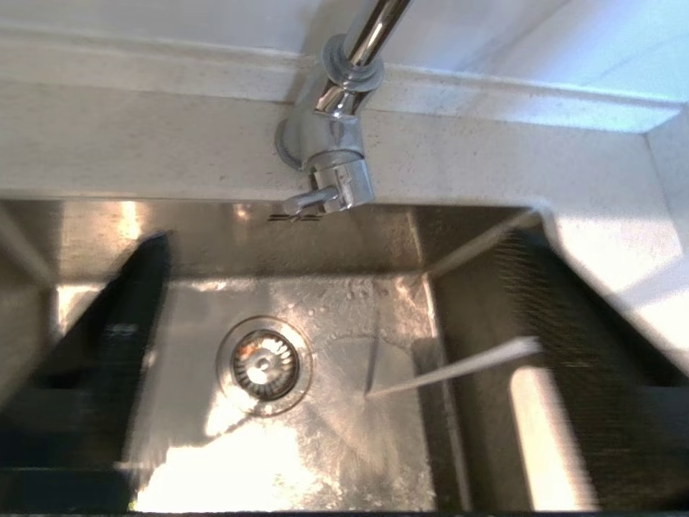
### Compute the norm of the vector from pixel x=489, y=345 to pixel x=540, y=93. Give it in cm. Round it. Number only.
27

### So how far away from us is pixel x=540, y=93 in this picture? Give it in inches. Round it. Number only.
17

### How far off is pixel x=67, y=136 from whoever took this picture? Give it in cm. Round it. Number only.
30

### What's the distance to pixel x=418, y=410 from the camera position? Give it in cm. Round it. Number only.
62

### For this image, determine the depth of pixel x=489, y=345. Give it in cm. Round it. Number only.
55

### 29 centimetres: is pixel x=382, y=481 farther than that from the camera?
Yes.

